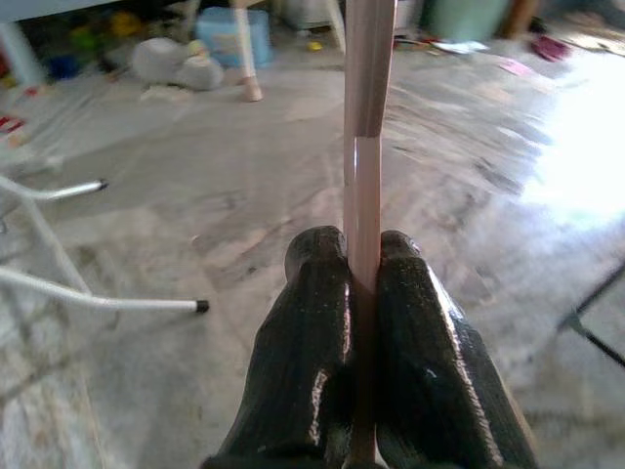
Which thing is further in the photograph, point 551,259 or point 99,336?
point 551,259

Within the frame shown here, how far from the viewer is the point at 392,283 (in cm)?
6.8

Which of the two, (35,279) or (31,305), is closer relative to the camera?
(35,279)

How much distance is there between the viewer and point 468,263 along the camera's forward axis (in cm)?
106.7

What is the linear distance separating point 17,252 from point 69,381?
42.6 cm

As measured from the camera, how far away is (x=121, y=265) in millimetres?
1018

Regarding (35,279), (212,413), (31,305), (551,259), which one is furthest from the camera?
(551,259)

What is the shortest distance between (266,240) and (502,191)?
781mm

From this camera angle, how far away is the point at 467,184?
1293 millimetres

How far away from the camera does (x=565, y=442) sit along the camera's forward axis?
796 millimetres

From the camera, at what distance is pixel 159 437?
0.767 m

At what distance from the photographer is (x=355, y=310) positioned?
0.228 ft

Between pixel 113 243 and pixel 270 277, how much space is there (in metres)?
0.438

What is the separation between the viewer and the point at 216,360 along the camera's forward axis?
34.04 inches

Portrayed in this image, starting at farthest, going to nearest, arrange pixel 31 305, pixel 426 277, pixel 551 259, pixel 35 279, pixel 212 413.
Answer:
pixel 551 259, pixel 31 305, pixel 212 413, pixel 35 279, pixel 426 277

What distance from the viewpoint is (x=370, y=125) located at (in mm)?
73

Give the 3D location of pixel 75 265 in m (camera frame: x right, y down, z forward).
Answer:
(-0.602, 0.085, 1.013)

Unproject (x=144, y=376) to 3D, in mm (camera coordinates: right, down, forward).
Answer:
(-354, 306, 840)

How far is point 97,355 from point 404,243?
0.961 m

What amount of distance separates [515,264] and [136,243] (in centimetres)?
102.7

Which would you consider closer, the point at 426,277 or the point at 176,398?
the point at 426,277

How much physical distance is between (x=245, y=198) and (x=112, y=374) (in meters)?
0.580

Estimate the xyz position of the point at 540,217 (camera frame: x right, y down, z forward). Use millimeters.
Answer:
(703, -45, 1206)
